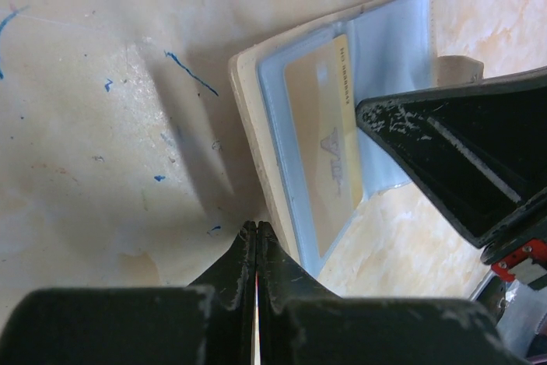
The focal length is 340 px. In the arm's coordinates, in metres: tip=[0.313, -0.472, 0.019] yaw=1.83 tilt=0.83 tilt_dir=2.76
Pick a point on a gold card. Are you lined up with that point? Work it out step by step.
Gold card: at (318, 74)
Where the gripper would land, going straight down: (250, 226)
Offset right in the picture ≈ 0.029 m
Offset up in the picture ≈ 0.068 m
Picture right, in the arm's axes = (cos(yaw), sin(yaw)) = (cos(1.83), sin(1.83)) = (-0.256, 0.967)
Picture up, in the arm's axes = (-sin(yaw), cos(yaw)) = (-0.967, -0.256)
Move = offset right × picture right + offset up × picture up = 0.029 × (-0.256, 0.967) + 0.068 × (-0.967, -0.256) = (-0.073, 0.011) m
New position = tip + move = (0.313, -0.472) + (-0.073, 0.011) = (0.240, -0.461) m
Length of the move = √((-0.073)² + 0.011²) = 0.074 m
Lined up (within 0.02 m)? 0.074 ≥ 0.02, so no
